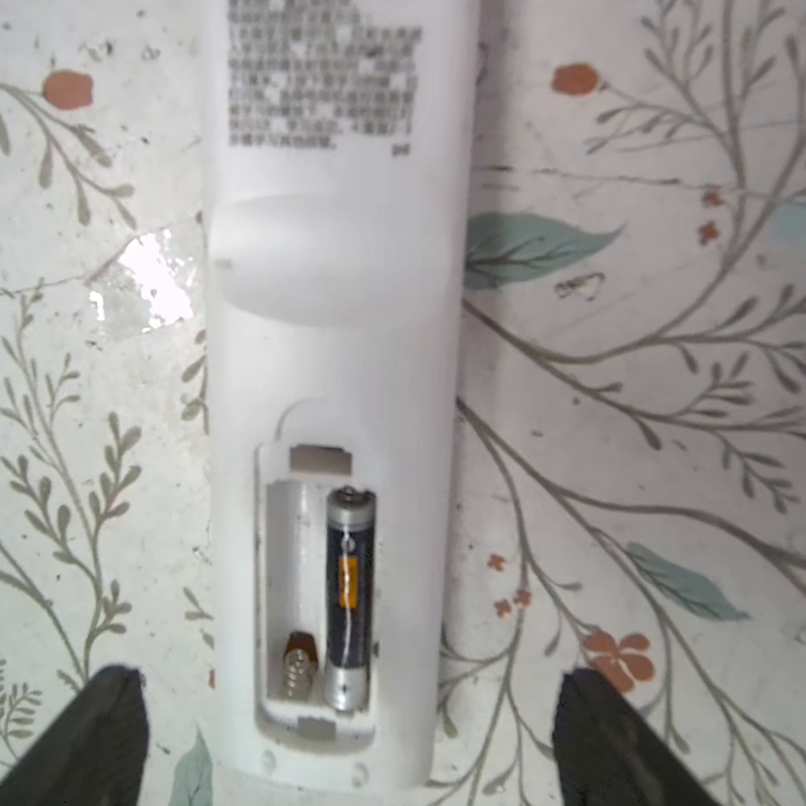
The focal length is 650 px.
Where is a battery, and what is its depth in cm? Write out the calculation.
Location: (348, 506)
Endpoints: (344, 712), (351, 488)
Size in the image = √((351 - 344)² + (712 - 488)²) = 224 px
Physical size ≈ 4.5 cm
Distance = focal length × physical size / size in the image = 650 × 4.5 / 224 = 13.1 cm
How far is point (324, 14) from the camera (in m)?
0.11
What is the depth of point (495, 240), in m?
0.13
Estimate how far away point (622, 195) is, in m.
0.12
